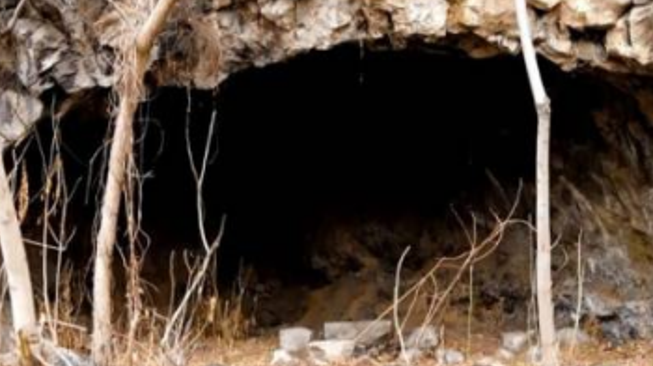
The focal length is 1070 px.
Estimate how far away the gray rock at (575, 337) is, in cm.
944.5
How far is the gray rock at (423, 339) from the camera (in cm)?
815.6
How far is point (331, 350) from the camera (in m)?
8.56
